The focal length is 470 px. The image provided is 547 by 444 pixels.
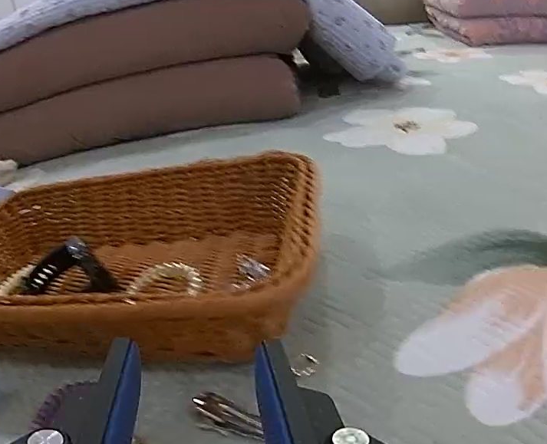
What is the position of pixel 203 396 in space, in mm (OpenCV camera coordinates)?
(-35, 93, 237)

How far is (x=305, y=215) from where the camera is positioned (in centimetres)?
27.3

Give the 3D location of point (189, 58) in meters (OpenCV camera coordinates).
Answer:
(-0.127, -0.258, 0.702)

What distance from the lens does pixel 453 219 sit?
364 mm

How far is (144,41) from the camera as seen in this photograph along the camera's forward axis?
677 millimetres

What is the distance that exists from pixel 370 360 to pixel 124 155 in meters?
0.55

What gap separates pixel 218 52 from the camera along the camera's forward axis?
2.299 feet

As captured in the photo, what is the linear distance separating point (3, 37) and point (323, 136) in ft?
1.82

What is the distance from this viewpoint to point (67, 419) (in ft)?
0.26

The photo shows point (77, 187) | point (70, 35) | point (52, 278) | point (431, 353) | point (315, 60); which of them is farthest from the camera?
point (315, 60)

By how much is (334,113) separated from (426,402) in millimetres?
537

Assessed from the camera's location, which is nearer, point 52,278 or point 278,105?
point 52,278

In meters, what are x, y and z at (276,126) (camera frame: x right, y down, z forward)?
(0.006, -0.138, 0.679)

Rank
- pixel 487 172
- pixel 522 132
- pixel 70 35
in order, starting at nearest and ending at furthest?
pixel 487 172 → pixel 522 132 → pixel 70 35

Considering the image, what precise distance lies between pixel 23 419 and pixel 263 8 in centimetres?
64.0

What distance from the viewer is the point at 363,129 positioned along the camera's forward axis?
0.60m

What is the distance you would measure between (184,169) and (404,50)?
97.3cm

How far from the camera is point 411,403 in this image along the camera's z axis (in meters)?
0.21

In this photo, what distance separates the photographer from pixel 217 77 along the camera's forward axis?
2.293 feet

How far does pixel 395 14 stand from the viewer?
1.58 meters

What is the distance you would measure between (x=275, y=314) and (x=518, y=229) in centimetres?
21.9

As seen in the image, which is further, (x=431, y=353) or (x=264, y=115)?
(x=264, y=115)

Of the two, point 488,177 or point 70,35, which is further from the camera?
point 70,35
